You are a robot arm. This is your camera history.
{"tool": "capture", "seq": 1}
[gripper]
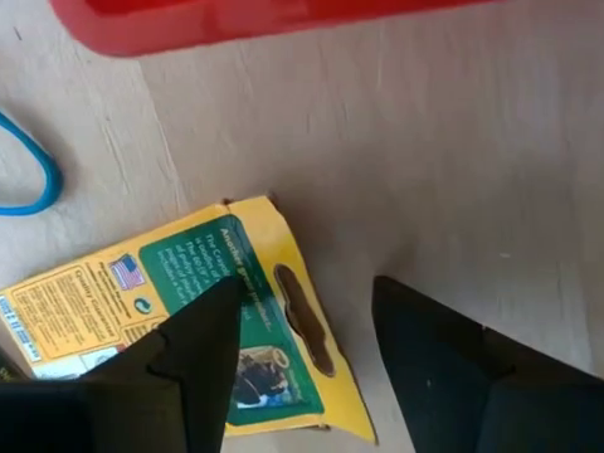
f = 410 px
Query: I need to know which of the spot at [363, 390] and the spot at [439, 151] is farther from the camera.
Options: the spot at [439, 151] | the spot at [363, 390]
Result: the spot at [363, 390]
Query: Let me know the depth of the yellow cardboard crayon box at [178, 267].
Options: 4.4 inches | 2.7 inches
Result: 4.4 inches
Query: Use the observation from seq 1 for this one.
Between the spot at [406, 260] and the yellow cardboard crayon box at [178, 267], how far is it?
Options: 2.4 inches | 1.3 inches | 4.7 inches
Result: 2.4 inches
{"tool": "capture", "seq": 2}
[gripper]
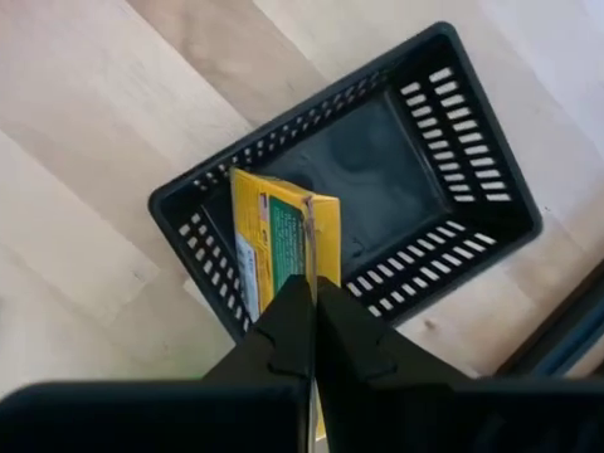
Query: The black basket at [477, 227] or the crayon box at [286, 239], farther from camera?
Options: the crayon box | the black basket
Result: the black basket
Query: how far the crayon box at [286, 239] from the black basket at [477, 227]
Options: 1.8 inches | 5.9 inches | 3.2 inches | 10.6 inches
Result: 5.9 inches
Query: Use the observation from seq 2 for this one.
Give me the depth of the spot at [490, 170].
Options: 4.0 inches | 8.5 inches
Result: 8.5 inches
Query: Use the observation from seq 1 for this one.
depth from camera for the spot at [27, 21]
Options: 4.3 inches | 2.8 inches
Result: 4.3 inches
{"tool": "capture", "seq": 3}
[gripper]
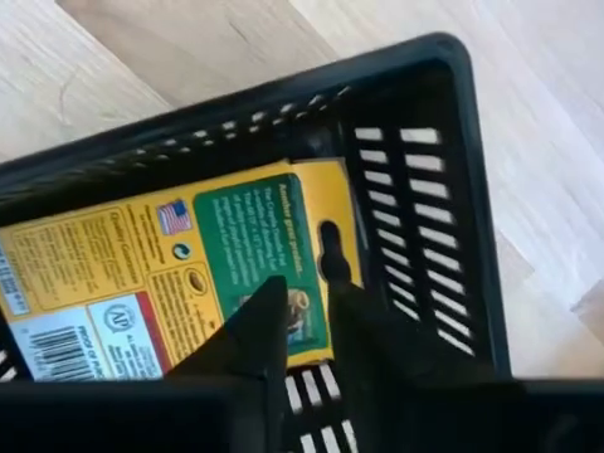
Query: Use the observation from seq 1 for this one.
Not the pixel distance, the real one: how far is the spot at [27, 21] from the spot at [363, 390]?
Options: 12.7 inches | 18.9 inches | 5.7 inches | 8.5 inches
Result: 5.7 inches
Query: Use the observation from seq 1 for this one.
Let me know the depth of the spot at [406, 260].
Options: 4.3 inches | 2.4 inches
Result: 4.3 inches
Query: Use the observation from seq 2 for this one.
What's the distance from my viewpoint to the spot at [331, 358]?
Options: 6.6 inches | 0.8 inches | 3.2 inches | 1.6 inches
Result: 3.2 inches
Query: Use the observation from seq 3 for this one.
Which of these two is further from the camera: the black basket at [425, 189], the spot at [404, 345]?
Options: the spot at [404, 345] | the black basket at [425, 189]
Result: the black basket at [425, 189]
